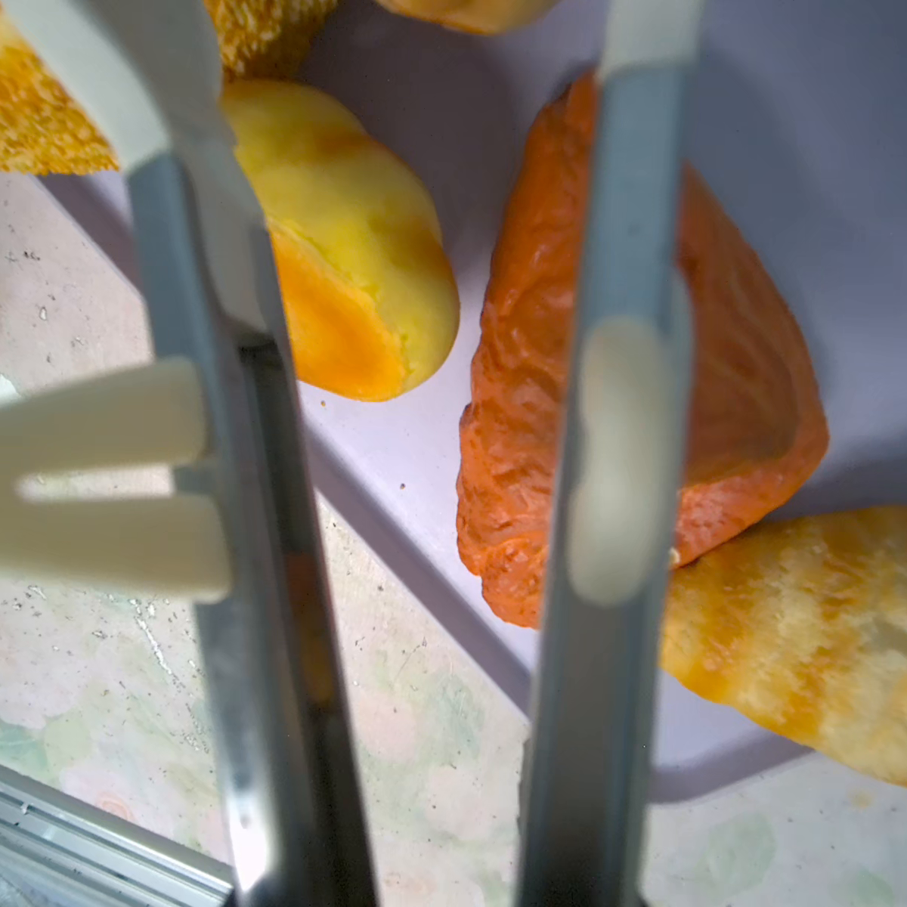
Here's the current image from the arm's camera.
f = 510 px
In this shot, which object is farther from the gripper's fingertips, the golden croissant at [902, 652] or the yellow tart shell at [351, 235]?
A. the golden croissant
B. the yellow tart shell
A.

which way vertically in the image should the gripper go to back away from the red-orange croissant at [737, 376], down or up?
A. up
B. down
B.

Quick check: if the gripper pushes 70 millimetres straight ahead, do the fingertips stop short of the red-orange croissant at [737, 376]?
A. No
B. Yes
A.

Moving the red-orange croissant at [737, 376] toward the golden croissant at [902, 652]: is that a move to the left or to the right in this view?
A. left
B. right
B.

